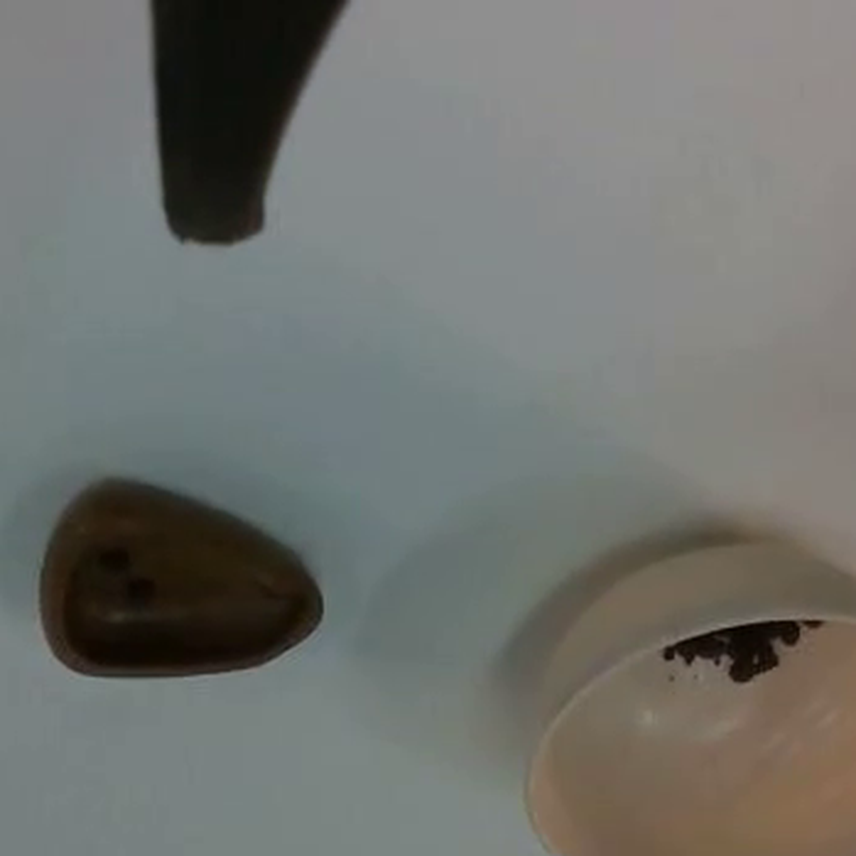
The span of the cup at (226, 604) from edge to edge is 9.0 centimeters.
